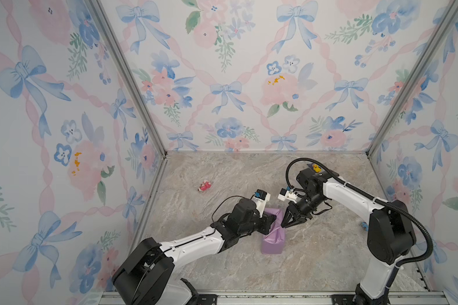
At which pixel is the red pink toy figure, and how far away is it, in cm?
(205, 185), 106.2 cm
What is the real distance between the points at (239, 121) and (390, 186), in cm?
84.9
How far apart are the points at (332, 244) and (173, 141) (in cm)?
97.6
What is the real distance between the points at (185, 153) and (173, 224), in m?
0.449
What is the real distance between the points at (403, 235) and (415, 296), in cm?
47.4
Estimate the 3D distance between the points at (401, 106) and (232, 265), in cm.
104.8
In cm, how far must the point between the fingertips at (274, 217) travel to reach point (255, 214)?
10.9
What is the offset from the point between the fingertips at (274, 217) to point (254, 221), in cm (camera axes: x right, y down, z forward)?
-7.8, -0.4, -10.9
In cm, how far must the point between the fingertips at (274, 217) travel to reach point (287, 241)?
15.4
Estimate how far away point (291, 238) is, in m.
0.920
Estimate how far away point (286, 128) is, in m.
1.170
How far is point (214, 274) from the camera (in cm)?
82.9
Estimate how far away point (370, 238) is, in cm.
52.9
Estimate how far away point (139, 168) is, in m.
1.042
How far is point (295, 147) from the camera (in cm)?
126.8
